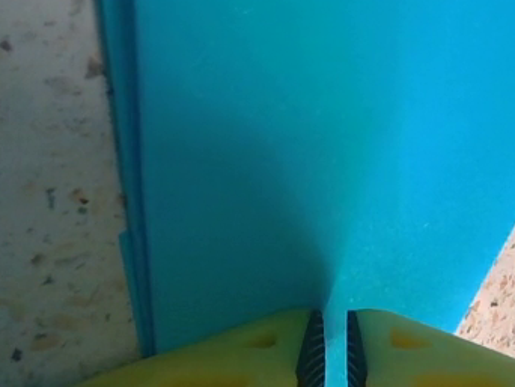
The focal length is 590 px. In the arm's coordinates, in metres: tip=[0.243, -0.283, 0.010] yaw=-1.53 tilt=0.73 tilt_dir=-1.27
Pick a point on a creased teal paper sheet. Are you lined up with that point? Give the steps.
Creased teal paper sheet: pixel (351, 17)
Going straight down, the gripper lands at: (320, 328)
Offset right in the picture: about 0.006 m
Offset up in the picture: about 0.049 m
Picture right, in the arm's axes = (cos(yaw), sin(yaw)) = (cos(-1.53), sin(-1.53)) = (0.041, -0.999)
Picture up, in the arm's axes = (-sin(yaw), cos(yaw)) = (0.999, 0.041)
Move = offset right * picture right + offset up * picture up = 0.006 * (0.041, -0.999) + 0.049 * (0.999, 0.041) = (0.049, -0.004) m
Target = tip + move = (0.243, -0.283) + (0.049, -0.004) = (0.292, -0.287) m
Length of the move = sqrt(0.049^2 + (-0.004)^2) = 0.049 m
Lined up (within 0.02 m)? 0.049 >= 0.02, so no
